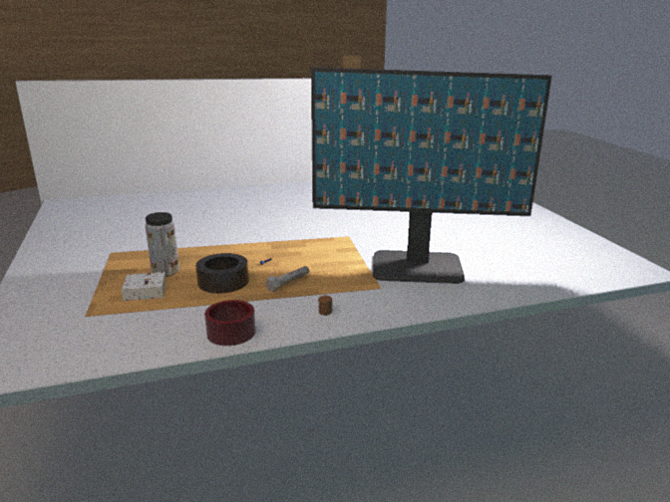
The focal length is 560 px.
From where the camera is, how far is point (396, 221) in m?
1.678

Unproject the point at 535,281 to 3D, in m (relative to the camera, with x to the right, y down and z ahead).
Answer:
(0.479, 0.073, 1.302)

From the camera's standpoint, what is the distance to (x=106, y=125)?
1.808m

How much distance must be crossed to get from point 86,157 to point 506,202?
1.322 meters

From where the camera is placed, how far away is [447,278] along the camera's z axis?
1291 mm

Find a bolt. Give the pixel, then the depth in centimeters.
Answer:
[277,283], 123.9 centimeters

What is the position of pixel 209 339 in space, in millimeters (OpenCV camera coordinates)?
(-233, 165, 1062)

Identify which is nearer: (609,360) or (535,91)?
(535,91)

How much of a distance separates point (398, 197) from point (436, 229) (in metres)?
0.356

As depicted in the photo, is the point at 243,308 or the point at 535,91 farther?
the point at 535,91

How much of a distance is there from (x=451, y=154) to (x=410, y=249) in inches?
9.97

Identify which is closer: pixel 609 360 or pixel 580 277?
pixel 580 277

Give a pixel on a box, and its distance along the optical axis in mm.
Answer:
(144, 286), 1211 mm

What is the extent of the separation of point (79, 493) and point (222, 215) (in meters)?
0.862

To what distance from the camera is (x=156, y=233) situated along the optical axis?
1.269m

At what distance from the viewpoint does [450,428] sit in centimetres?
178.8

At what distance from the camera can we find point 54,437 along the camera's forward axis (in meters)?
1.777

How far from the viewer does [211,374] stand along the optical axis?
2075mm

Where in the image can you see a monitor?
(426, 152)

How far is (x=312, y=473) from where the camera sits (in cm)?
162.3
